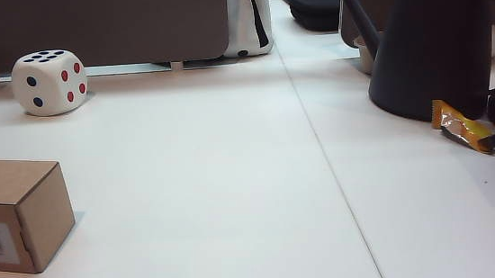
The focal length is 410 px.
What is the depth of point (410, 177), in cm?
40.9
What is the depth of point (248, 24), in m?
0.776
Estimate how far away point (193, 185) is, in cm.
42.4
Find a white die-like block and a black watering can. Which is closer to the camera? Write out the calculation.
White die-like block: pixel (48, 78), depth ≈ 58.8 cm
Black watering can: pixel (432, 53), depth ≈ 48.8 cm
Depths: 48.8 < 58.8
Answer: black watering can
